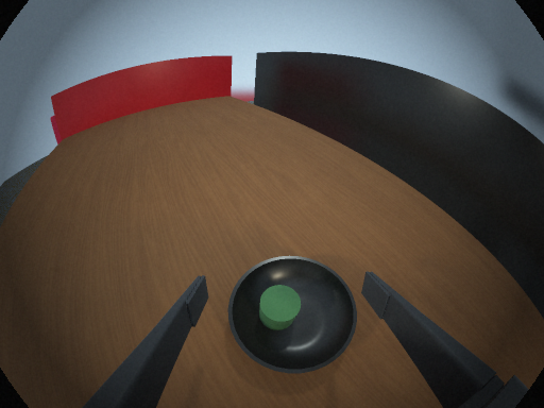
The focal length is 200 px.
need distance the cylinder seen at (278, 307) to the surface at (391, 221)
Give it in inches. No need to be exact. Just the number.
8
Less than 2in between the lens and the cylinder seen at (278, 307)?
nope
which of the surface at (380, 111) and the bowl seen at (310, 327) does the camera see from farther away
surface at (380, 111)
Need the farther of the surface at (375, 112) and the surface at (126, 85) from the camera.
surface at (126, 85)
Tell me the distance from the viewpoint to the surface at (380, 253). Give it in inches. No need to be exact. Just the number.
8
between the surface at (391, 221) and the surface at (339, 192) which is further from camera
surface at (339, 192)
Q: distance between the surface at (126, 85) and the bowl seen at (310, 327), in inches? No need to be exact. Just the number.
40
